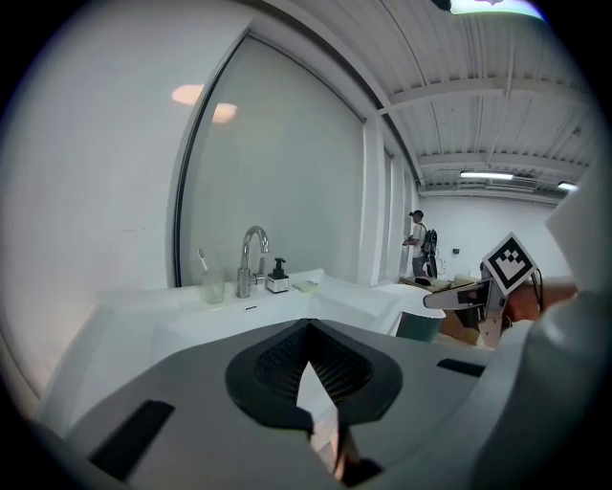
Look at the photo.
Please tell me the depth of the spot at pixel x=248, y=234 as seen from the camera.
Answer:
465 millimeters
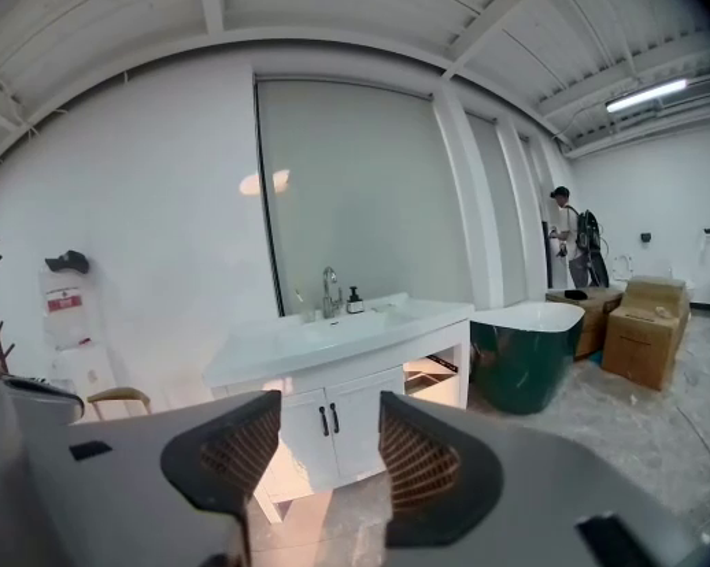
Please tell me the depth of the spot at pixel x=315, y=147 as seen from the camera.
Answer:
1272 millimeters
